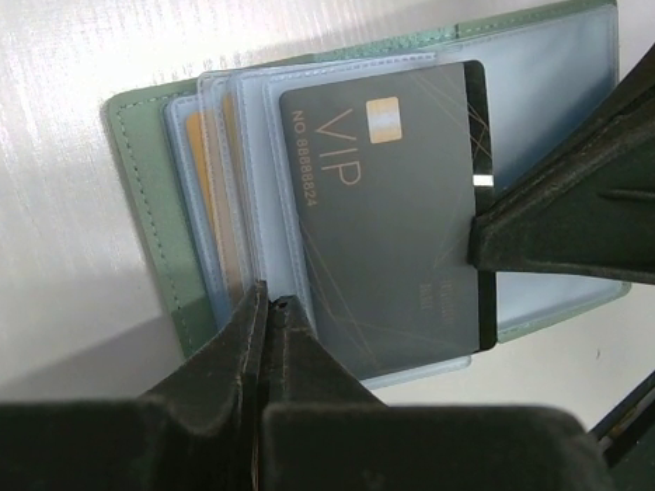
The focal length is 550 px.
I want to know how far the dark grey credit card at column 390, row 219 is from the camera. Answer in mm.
~147 mm

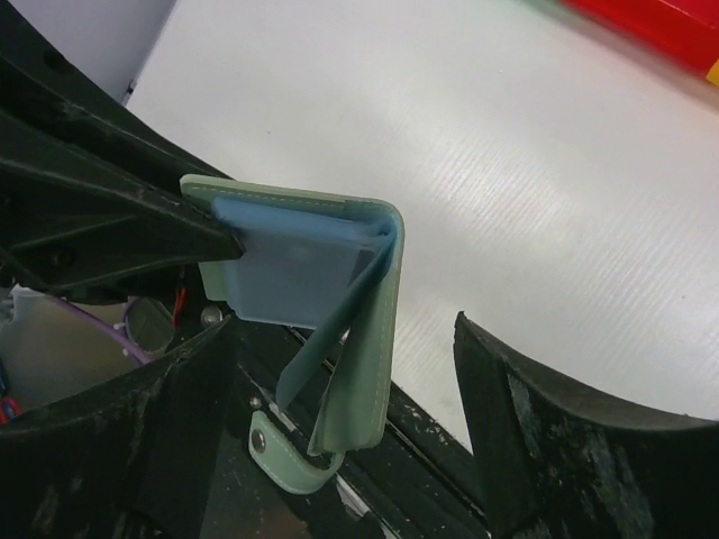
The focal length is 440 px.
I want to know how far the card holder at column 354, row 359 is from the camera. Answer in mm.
~153 mm

